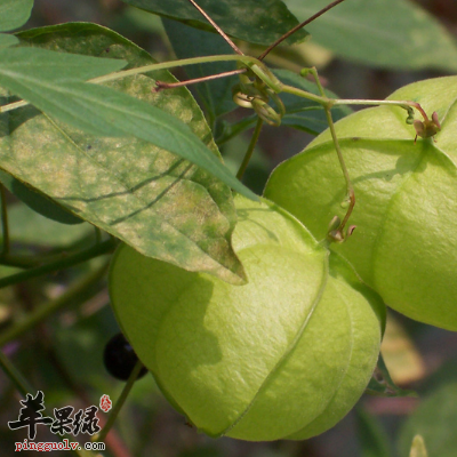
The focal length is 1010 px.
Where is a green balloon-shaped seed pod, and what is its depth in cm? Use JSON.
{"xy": [255, 331], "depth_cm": 10.4}
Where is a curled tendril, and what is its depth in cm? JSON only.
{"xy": [258, 99], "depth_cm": 11.5}
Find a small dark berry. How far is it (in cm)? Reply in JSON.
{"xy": [121, 358], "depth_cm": 13.6}
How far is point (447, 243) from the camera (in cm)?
10.9
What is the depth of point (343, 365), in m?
0.110
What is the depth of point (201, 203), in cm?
10.4
